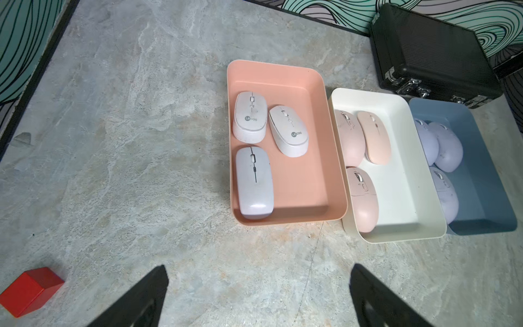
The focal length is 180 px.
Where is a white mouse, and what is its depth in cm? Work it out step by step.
Position in the image: (253, 166)
Edge pixels: (237, 184), (272, 181)
Apparent span = √((272 − 237)² + (184 − 181)²) = 35 px
True span ≈ 5.5 cm
Depth = focal length × true span ÷ apparent span = 180 × 5.5 ÷ 35 = 28.3 cm
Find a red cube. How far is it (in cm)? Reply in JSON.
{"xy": [42, 286], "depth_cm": 19.4}
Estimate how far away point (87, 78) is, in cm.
30.3
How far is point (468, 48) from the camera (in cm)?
46.1
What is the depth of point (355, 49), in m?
0.46
